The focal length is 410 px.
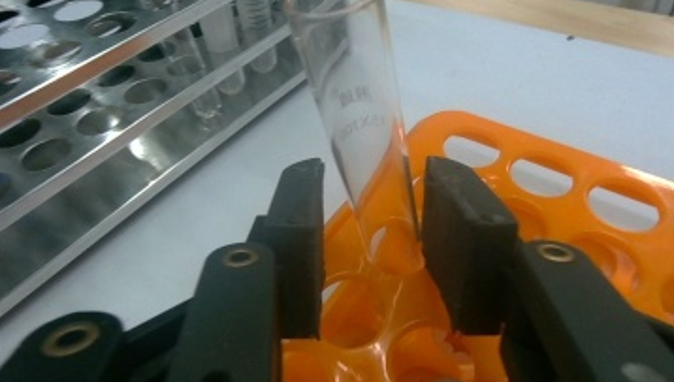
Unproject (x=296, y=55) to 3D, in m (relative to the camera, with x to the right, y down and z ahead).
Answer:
(-0.023, -0.077, 0.235)

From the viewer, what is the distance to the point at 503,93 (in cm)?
22.5

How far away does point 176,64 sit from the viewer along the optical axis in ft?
0.61

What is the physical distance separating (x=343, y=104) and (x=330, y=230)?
52 millimetres

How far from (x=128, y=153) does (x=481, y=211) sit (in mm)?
156

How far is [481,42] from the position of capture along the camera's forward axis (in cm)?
26.2

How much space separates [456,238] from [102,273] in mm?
154

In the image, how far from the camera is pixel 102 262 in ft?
0.57

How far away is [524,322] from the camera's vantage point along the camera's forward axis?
68mm

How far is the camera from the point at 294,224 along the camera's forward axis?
0.247ft

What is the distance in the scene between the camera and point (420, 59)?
0.26m

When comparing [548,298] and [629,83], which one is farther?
[629,83]

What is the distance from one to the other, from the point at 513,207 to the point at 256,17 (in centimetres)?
15.5

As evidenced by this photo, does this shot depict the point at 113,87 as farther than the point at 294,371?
Yes

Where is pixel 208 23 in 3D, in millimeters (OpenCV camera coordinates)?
(-58, -76, 187)

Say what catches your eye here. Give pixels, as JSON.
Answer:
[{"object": "orange rack", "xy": [605, 206]}, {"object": "clear glass test tube", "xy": [354, 93]}]

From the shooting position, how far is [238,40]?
0.655ft

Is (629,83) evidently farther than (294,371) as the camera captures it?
Yes
